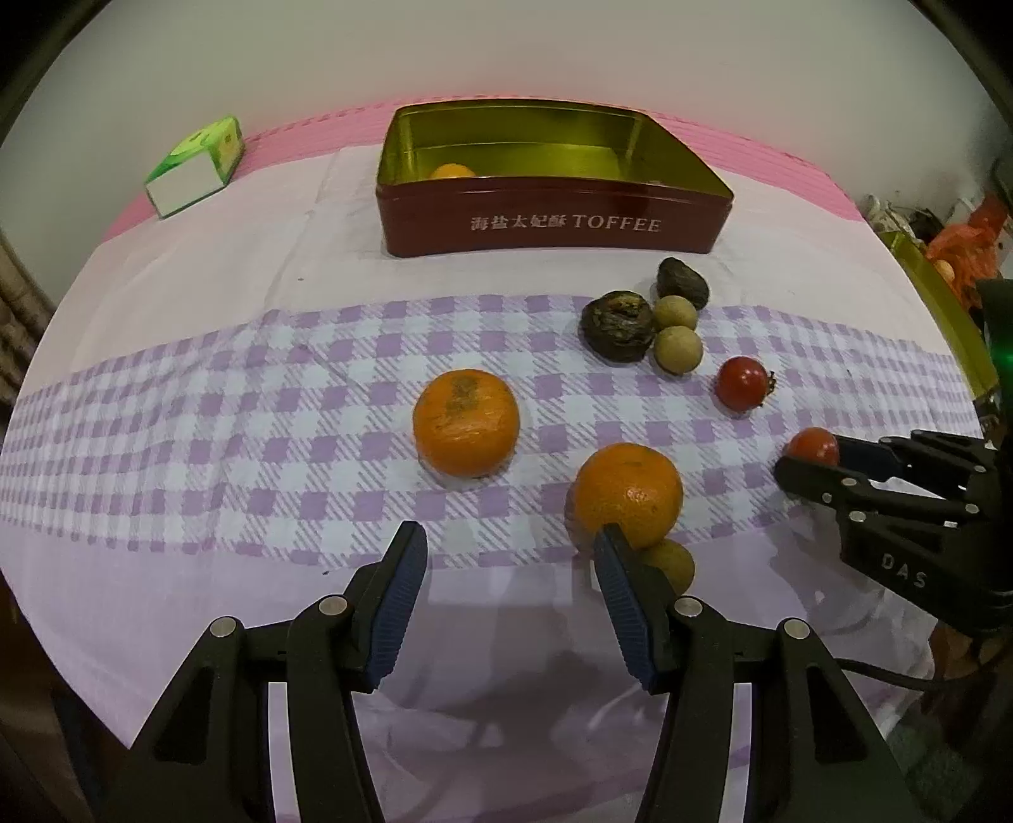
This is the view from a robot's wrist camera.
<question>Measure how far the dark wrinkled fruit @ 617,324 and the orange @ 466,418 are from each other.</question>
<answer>9.0 centimeters</answer>
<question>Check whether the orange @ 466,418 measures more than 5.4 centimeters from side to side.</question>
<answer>no</answer>
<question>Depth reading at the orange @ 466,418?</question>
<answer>13.7 centimeters</answer>
